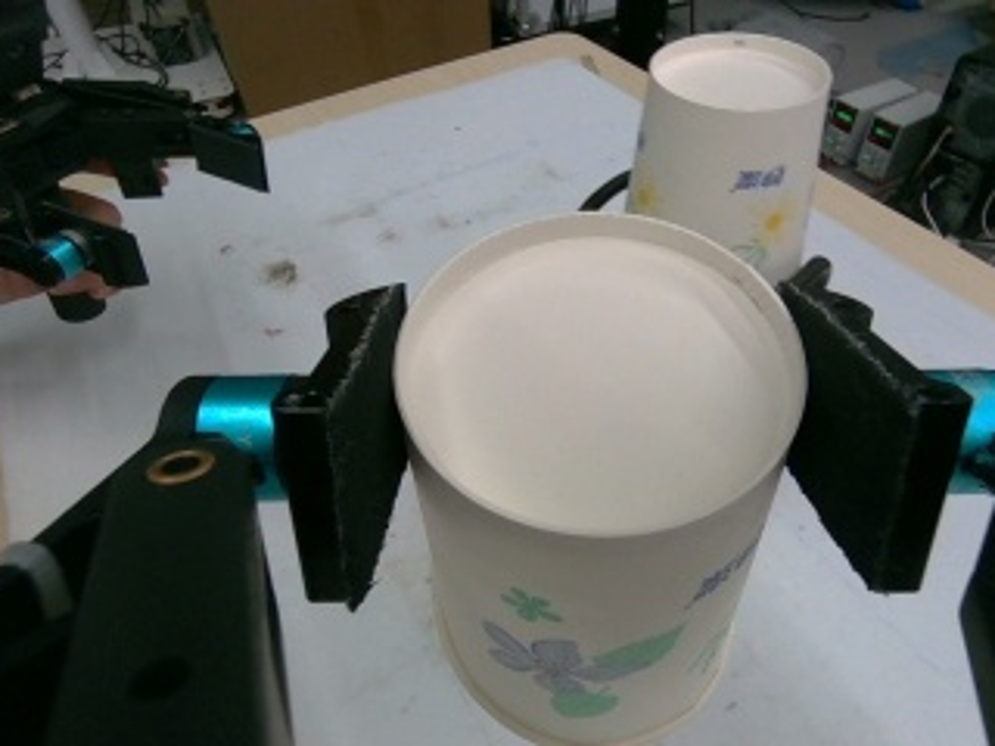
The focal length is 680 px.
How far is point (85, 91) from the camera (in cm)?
30.1
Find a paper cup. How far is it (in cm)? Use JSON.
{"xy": [598, 352], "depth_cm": 9.3}
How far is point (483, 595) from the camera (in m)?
0.096
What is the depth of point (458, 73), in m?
0.669
